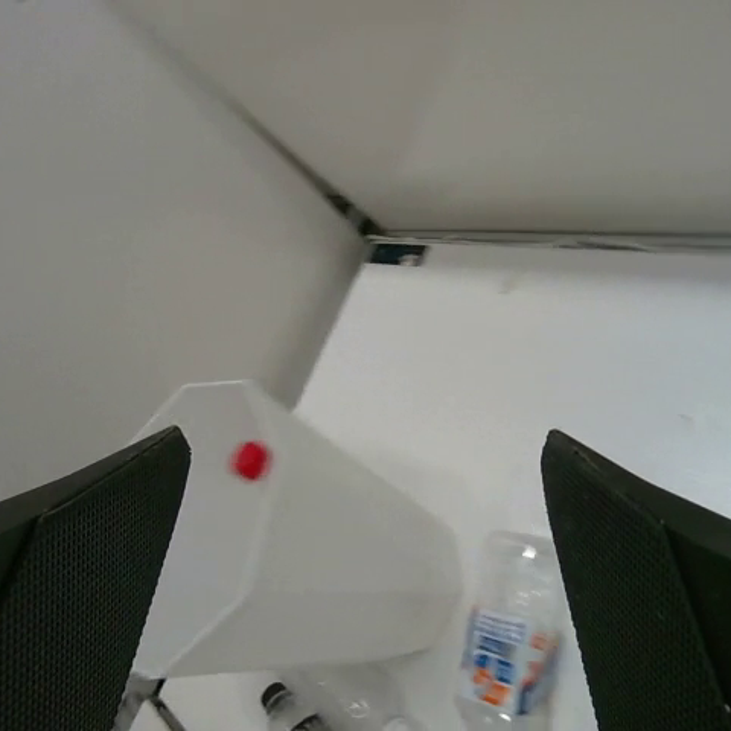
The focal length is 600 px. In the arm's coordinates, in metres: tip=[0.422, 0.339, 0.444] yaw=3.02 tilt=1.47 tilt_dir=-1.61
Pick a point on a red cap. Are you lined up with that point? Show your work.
Red cap: at (252, 457)
Going straight down, the gripper lands at: (723, 642)
Gap right in the image ≈ -0.296 m
Gap up in the image ≈ 0.146 m
Image right, in the arm's axes = (cos(yaw), sin(yaw)) = (cos(3.02), sin(3.02)) = (-0.993, 0.121)
Image up, in the arm's axes = (-sin(yaw), cos(yaw)) = (-0.121, -0.993)
Move = gap right × image right + gap up × image up = -0.296 × (-0.993, 0.121) + 0.146 × (-0.121, -0.993) = (0.276, -0.181) m
Target = tip + move = (0.422, 0.339) + (0.276, -0.181) = (0.698, 0.158) m
Distance to move = √(0.276² + (-0.181)²) = 0.330 m
Lined up (within 0.02 m)? 0.330 ≥ 0.02, so no
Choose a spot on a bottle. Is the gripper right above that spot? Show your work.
Bottle: at (501, 646)
Going straight down, the gripper lands at: (723, 642)
Gap right in the image ≈ -0.152 m
Gap up in the image ≈ 0.003 m
Image right, in the arm's axes = (cos(yaw), sin(yaw)) = (cos(3.02), sin(3.02)) = (-0.993, 0.121)
Image up, in the arm's axes = (-sin(yaw), cos(yaw)) = (-0.121, -0.993)
Move = gap right × image right + gap up × image up = -0.152 × (-0.993, 0.121) + 0.003 × (-0.121, -0.993) = (0.151, -0.021) m
Target = tip + move = (0.422, 0.339) + (0.151, -0.021) = (0.573, 0.318) m
Distance to move = √(0.151² + (-0.021)²) = 0.152 m
Lined up (within 0.02 m)? 0.152 ≥ 0.02, so no
